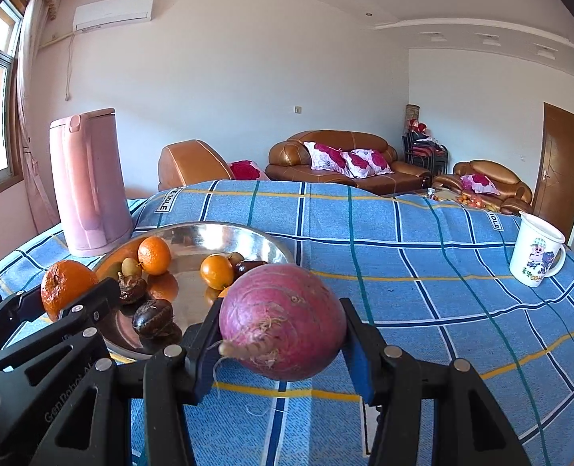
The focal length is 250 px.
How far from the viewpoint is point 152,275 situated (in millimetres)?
272

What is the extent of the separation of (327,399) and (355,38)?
13.208 ft

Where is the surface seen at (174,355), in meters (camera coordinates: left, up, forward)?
(0.037, -0.041, 0.068)

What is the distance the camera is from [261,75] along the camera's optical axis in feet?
7.497

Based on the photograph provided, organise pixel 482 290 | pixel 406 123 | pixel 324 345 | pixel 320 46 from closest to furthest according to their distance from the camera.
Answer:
pixel 324 345, pixel 482 290, pixel 320 46, pixel 406 123

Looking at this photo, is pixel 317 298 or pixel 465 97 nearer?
pixel 317 298

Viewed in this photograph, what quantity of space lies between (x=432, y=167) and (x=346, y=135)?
153.1 cm

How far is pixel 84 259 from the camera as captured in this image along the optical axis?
292 mm

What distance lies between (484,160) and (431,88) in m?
1.589

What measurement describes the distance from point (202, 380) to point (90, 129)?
13.92 inches

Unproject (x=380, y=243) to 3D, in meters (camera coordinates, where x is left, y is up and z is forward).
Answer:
(-0.141, -0.016, 0.353)

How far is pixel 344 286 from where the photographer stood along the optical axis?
269 millimetres

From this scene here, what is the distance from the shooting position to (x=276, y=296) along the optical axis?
83 millimetres

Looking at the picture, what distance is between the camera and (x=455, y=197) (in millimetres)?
1728

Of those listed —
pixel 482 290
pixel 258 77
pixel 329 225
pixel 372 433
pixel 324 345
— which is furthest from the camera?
pixel 258 77

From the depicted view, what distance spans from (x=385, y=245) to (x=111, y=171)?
1.449ft

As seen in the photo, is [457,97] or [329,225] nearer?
[329,225]

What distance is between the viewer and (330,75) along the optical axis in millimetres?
2725

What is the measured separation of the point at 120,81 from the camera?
154.7 centimetres

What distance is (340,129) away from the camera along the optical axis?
310.1 centimetres

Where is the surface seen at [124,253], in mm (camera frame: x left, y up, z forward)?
(206, -25, 262)

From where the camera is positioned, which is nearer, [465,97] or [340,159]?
[340,159]

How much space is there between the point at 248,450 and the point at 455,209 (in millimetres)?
457
